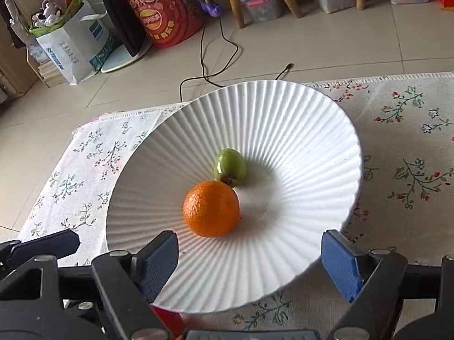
Which way should the gripper drift, left or right, to bump into the white ribbed plate @ (299, 144)?

right

A hand reaching in from which edge of the photo is more likely to knock the white ribbed plate @ (299, 144), left or right?

right

